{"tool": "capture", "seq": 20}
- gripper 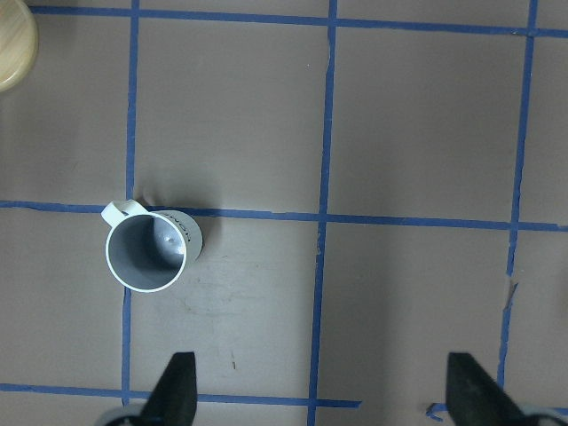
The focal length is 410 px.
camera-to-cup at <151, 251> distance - 21 inches.
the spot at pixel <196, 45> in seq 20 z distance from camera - 20 inches.
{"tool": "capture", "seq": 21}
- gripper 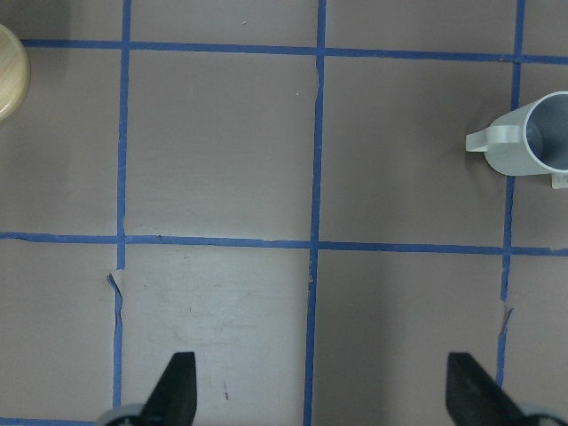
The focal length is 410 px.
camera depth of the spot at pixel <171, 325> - 21 inches.
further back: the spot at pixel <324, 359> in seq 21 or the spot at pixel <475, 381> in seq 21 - The spot at pixel <324, 359> in seq 21.
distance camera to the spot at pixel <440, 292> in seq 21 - 20 inches.
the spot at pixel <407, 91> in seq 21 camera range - 20 inches.
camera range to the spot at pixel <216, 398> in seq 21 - 21 inches.
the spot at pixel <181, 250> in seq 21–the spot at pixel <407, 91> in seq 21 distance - 14 inches.
